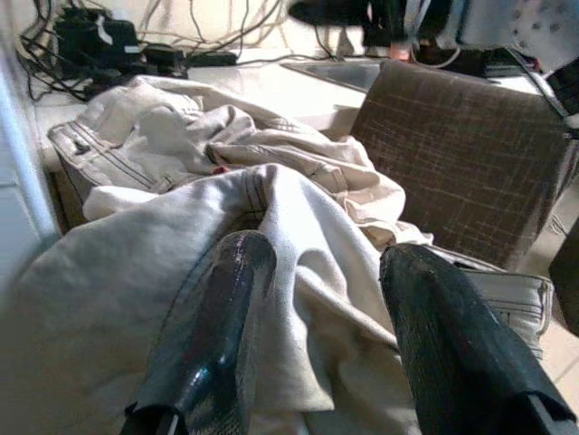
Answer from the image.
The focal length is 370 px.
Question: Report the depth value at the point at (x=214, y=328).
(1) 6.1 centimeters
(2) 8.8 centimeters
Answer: 1

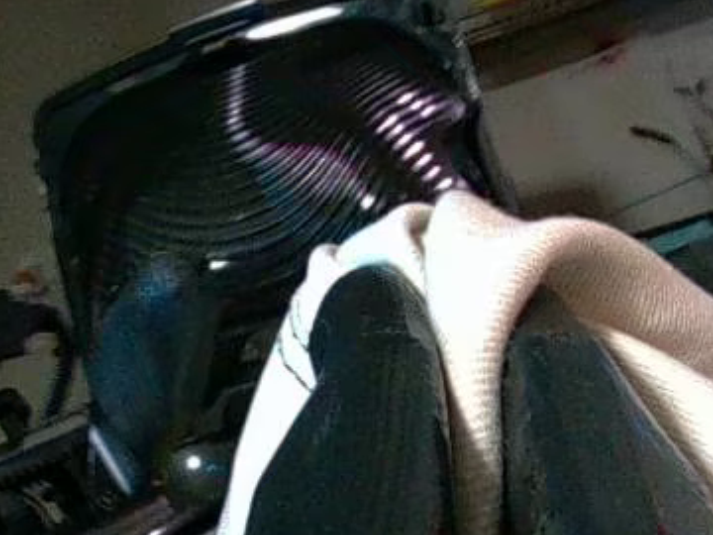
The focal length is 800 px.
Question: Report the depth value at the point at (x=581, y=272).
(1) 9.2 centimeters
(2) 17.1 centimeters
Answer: 1

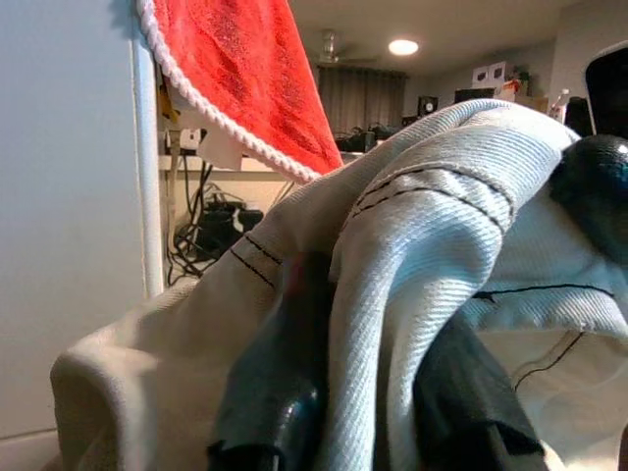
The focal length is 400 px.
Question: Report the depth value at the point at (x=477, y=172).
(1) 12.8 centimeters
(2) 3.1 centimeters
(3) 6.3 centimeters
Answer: 3

